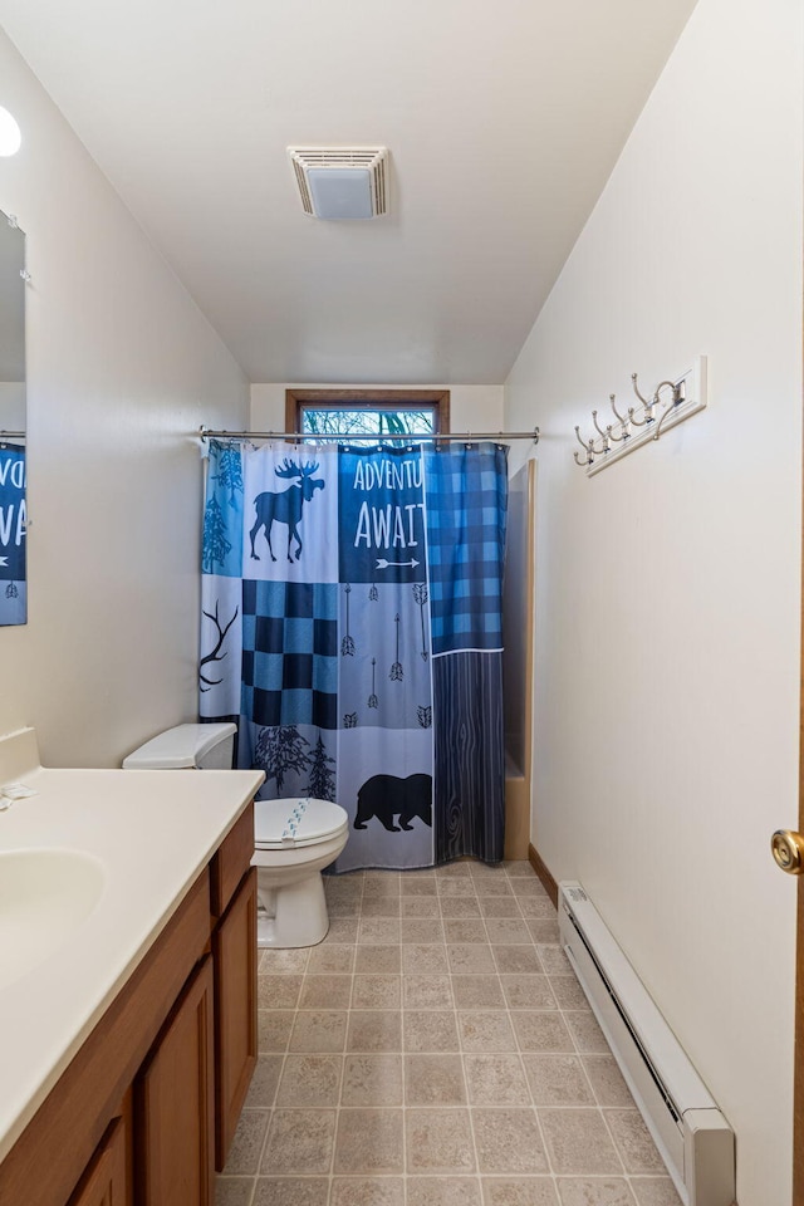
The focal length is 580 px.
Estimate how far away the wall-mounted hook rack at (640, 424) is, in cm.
135.6
